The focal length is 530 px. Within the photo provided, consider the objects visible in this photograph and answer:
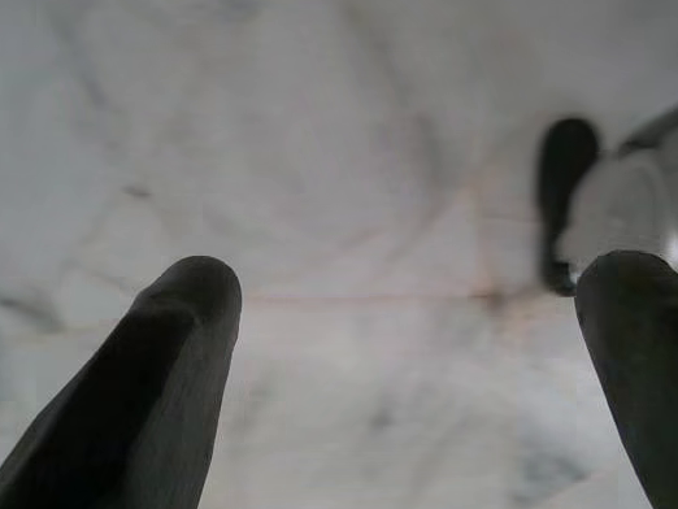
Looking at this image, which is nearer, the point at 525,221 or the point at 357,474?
the point at 525,221

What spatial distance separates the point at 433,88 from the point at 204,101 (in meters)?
0.257

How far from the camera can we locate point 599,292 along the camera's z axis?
0.303 feet

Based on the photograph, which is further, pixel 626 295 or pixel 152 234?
pixel 152 234

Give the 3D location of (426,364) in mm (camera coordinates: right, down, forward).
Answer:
(104, 130, 617)

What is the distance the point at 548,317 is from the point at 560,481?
0.211 m

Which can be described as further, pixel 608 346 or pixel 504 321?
pixel 504 321

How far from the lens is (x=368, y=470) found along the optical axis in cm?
66.2

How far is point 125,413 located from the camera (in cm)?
6.2

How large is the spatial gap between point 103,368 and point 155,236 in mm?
627

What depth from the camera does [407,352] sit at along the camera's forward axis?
618 millimetres

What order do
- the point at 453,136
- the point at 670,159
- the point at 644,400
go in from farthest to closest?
the point at 453,136
the point at 670,159
the point at 644,400

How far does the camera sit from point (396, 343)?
61.7 centimetres

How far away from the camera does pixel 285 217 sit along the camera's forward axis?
60.8 centimetres

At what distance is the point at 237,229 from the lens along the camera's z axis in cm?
62.5

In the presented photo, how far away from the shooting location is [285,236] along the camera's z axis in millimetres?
613

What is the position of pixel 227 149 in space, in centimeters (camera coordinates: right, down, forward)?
(-12.6, -12.0, 60.6)

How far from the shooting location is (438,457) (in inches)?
25.15

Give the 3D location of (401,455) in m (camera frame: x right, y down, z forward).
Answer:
(0.078, 0.249, 0.648)

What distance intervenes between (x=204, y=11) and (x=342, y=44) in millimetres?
159

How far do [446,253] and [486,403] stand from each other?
190 mm

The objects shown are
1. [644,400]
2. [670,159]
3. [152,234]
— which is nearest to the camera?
[644,400]

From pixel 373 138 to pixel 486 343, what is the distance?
26.9 cm
